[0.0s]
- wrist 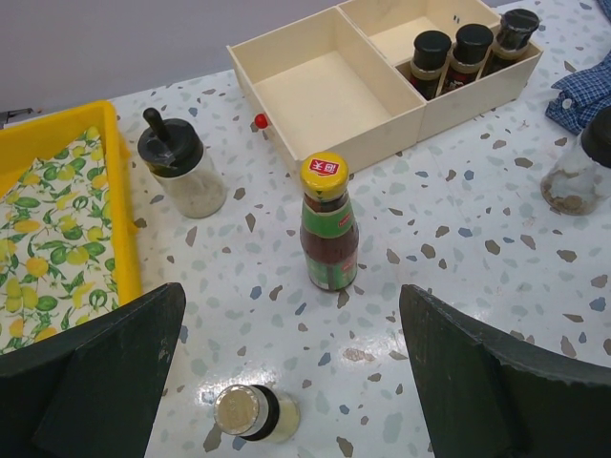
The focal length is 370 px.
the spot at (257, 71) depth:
0.544 meters
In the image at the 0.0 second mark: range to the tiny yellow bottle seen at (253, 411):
0.218 meters
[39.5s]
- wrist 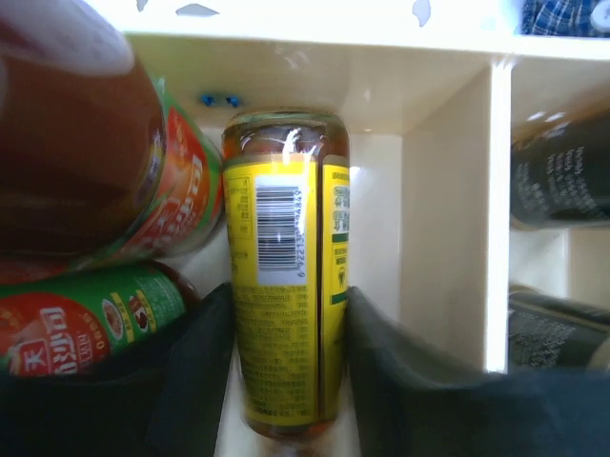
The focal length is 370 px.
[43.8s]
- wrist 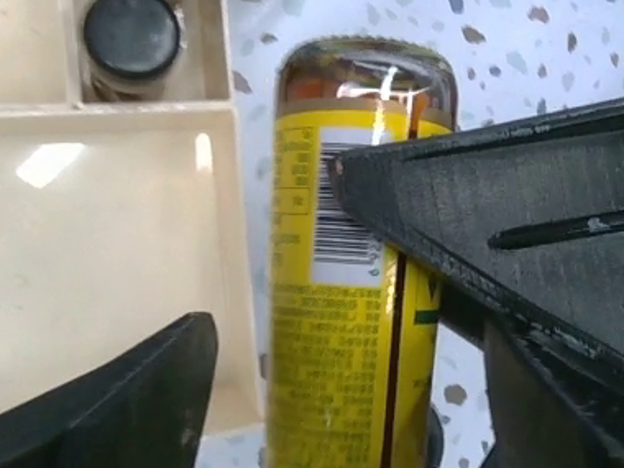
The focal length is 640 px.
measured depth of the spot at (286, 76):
0.141 meters
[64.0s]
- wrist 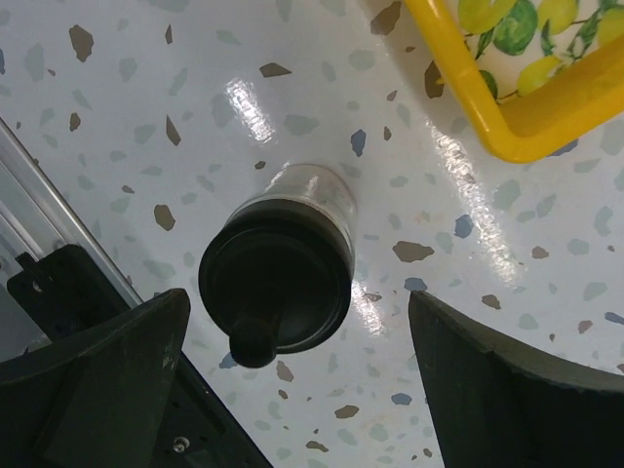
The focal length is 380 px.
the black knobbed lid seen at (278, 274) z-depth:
0.142 meters
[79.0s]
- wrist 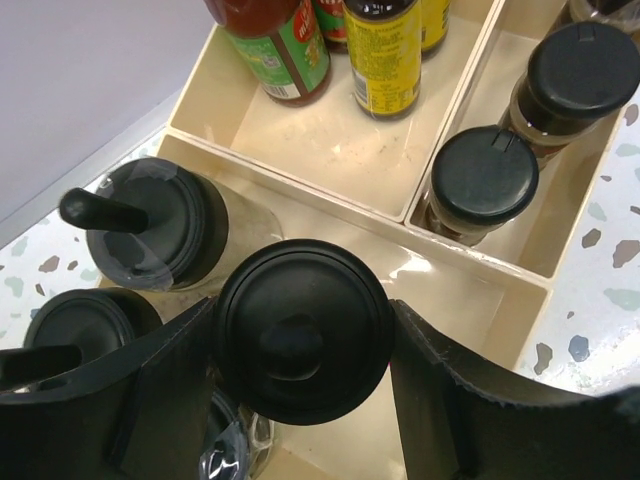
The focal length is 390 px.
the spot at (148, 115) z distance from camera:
0.337 meters
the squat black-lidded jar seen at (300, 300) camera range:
0.121 meters
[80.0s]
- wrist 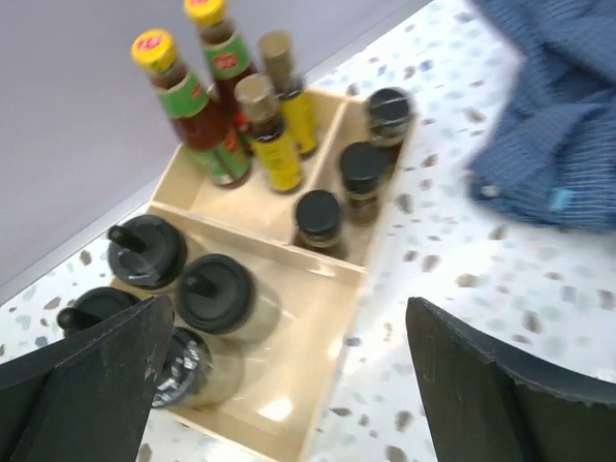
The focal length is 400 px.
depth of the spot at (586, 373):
0.355 meters
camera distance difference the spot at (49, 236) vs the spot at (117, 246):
0.148 meters
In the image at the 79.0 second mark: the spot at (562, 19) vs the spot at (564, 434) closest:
the spot at (564, 434)
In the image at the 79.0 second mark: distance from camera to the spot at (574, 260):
0.243 meters
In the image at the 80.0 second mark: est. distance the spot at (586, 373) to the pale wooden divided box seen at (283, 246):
0.296 meters
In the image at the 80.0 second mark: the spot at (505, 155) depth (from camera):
0.390 meters
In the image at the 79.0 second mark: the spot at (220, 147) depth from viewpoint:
0.219 meters
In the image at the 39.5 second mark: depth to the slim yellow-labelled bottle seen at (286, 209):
0.104 meters
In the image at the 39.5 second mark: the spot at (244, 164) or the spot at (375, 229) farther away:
the spot at (375, 229)
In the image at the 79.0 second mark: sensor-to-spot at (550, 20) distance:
0.240 meters
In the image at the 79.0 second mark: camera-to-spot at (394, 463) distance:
0.248 meters
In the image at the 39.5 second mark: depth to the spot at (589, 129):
0.105 meters
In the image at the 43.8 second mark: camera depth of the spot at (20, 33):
0.368 meters
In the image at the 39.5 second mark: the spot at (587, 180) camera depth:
0.103 meters
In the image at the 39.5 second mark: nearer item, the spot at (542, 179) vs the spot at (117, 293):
the spot at (117, 293)
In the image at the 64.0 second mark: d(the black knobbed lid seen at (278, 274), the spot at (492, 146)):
0.112 meters
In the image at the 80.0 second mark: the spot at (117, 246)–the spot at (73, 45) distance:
0.176 meters
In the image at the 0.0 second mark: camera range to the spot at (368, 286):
0.405 meters
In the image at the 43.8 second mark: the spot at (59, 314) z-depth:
0.378 meters
